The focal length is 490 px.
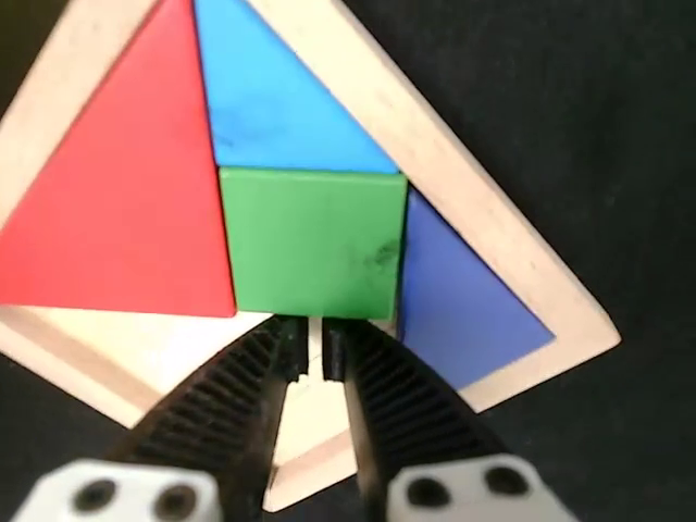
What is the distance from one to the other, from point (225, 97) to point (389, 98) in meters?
0.031

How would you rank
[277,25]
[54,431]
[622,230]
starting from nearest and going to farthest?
[277,25]
[622,230]
[54,431]

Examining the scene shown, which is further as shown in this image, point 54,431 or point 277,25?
point 54,431

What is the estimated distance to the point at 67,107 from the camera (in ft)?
0.318

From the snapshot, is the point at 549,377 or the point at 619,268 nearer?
the point at 619,268

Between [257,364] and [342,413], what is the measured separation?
0.056m

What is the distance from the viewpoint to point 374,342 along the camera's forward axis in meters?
0.113

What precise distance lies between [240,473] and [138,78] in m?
0.073

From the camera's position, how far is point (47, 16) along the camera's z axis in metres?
0.093

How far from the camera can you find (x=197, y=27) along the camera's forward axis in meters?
0.088

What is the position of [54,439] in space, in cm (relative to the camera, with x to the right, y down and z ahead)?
(-9.7, 6.3, 16.7)

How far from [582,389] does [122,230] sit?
12.5 centimetres

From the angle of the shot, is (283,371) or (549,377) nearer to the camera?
(283,371)

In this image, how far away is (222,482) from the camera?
0.254ft

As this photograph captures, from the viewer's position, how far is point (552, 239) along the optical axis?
0.111m

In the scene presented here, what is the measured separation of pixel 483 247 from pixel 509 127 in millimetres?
26

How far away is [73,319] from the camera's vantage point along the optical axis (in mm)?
137

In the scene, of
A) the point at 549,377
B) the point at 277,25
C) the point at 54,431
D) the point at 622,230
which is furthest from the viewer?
the point at 54,431

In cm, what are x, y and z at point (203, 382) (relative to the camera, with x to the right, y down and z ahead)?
(-2.7, 2.6, 9.9)

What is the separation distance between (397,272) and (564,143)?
4.4cm

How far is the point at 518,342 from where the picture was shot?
0.403ft

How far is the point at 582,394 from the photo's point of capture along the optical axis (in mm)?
136

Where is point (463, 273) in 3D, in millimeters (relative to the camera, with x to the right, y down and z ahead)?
(28, 5, 113)
